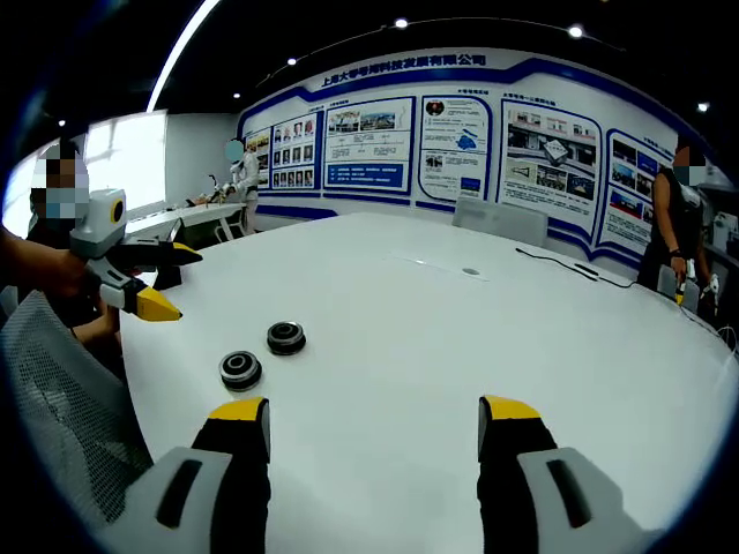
What distance separates the surface at (316, 248) from the surface at (388, 212)? In m, please. A rough figure will do.

about 2.0 meters

How far off is the surface at (252, 167) from the surface at (426, 206)? In m, please. A rough figure will do.

about 1.8 meters

Check whether the distance from the camera to the surface at (283, 150) exceeds 7 meters. (yes/no)

no

Which has more distance from the camera: the surface at (388, 212) or the surface at (316, 248)?

the surface at (388, 212)

Does the surface at (252, 167) lie beyond 3 meters of the camera? (yes/no)

no

Less than 3 meters between the lens and the surface at (426, 206)? (yes/no)

yes

what is distance of the surface at (569, 338) to the camera
In m, please. A rough figure will do.

about 0.3 meters

Along the viewing direction, how far away is the surface at (420, 327)? In m, please. A rough figure will do.

about 0.3 meters

